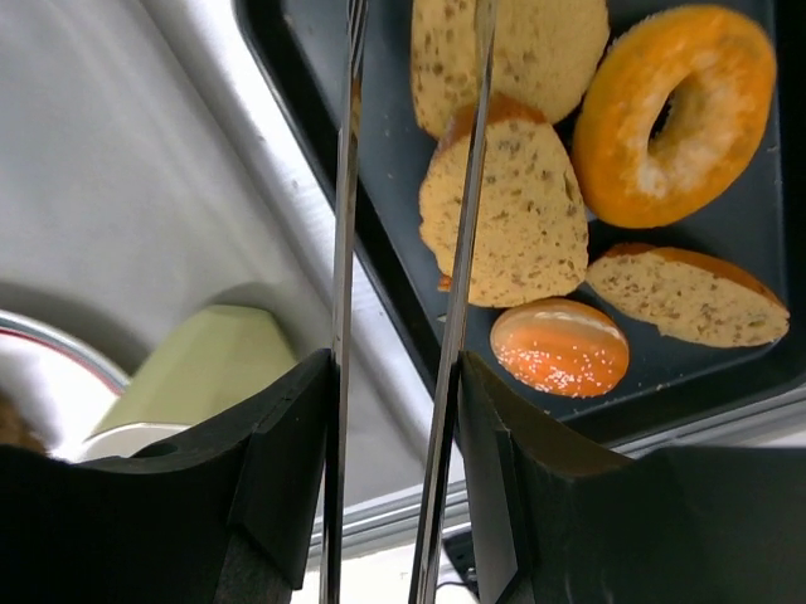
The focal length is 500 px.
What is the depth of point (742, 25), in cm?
19.7
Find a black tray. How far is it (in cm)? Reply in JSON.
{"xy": [678, 383], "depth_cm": 33.3}
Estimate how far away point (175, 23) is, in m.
0.22
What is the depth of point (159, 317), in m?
0.29
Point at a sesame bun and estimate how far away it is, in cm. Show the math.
Pixel: (561, 346)
Edge pixels: (491, 334), (628, 359)
Size in pixels = √((628 - 491)² + (359 - 334)²) = 139 px
Real size ≈ 7.9 cm
Depth = focal length × real size / size in pixels = 500 × 7.9 / 139 = 28.4 cm
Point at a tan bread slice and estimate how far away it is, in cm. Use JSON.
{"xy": [700, 298], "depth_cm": 26.4}
